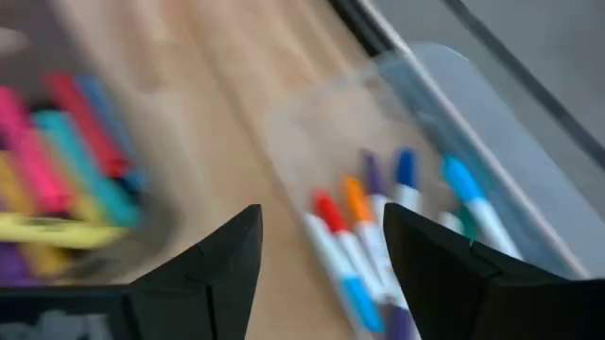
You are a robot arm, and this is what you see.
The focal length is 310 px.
Input: How far should you strafe to line up with the blue-capped marker @ column 460, row 180, in metres?
Output: 0.115 meters right.
Input: vertical offset of the blue marker @ column 360, row 307 from the tool axis in the gripper's frame, in metres?
Output: 0.107 meters down.
Input: Find the left/right offset of the blue marker @ column 360, row 307 relative to the tips of the gripper. Answer in metres.
Output: 0.031 meters right.
Input: How far would the fingers have to move in a straight line to touch the orange cap @ column 354, row 187, in metres?
Output: 0.135 meters.
Input: Does the TCP fall short of the blue-capped marker @ column 460, row 180 after 0.07 meters along its heading?
Output: Yes.
Input: distance from fingertips to the red cap @ column 324, row 206, in metres?
Output: 0.126 meters.
